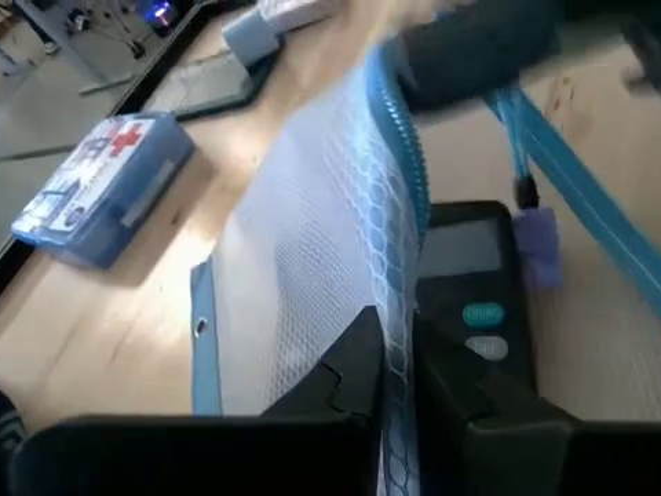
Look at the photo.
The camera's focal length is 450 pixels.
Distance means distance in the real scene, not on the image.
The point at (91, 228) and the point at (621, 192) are 15 in apart.
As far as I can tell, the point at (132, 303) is 14 in from the camera.
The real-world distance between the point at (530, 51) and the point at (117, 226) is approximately 15 in.
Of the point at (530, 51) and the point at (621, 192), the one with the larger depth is the point at (621, 192).
